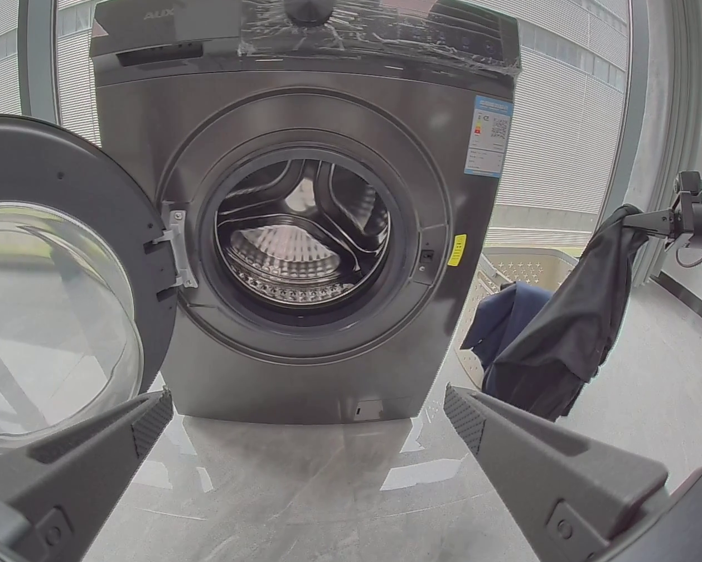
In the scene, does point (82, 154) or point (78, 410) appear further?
point (78, 410)

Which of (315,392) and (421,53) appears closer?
(421,53)

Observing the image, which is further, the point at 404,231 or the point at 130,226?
the point at 404,231

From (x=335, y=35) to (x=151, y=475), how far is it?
0.841 m

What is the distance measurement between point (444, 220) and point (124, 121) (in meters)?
0.477

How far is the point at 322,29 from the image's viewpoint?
0.255 metres

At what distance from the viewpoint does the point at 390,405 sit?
0.654 m

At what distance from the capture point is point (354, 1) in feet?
0.812

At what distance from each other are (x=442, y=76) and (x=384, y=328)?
1.325ft

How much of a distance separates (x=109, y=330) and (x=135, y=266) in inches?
3.77

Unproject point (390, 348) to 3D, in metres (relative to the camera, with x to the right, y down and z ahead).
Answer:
(0.076, 0.127, 0.548)

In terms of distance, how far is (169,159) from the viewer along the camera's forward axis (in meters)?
0.310

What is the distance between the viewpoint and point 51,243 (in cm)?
18.4

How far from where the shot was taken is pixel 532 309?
0.611m

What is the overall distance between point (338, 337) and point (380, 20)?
0.481 m

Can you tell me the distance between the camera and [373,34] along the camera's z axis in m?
0.267

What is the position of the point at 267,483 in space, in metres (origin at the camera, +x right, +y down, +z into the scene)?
(-0.159, 0.431, 0.530)

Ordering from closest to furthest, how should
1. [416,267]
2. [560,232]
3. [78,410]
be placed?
[78,410] → [416,267] → [560,232]

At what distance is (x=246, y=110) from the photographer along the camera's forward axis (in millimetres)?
299

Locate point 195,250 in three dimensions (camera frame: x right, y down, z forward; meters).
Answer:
(-0.230, -0.042, 0.389)

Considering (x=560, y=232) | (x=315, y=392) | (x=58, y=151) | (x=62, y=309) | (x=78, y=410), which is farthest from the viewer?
(x=560, y=232)

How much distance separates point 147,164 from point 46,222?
16.3 cm

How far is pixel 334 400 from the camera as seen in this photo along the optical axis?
613 millimetres
